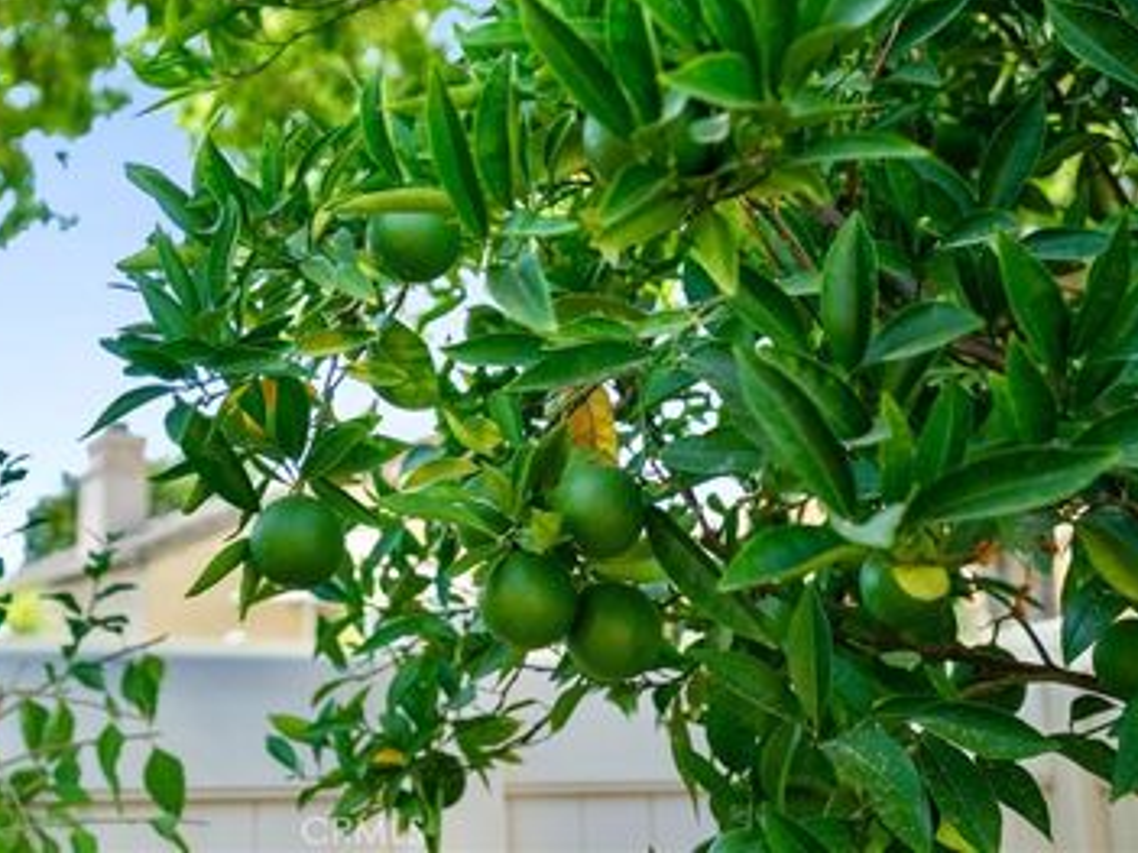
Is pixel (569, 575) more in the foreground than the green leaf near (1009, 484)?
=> No
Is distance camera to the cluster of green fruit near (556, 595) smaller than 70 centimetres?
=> No
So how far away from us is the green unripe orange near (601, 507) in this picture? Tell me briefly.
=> Estimated at 158 centimetres.
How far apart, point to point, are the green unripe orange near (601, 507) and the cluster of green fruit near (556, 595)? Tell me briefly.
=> Looks like 7 centimetres.
